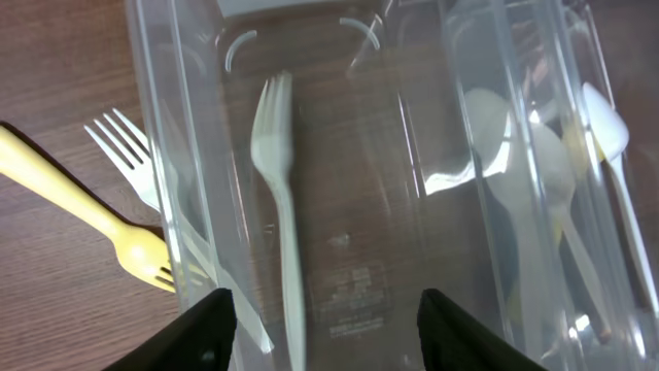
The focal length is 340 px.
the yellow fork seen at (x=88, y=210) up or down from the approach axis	down
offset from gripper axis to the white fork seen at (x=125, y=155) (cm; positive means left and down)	12.4, 0.0
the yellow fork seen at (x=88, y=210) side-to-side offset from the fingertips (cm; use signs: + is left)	14.4
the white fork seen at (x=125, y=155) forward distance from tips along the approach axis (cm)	11.9
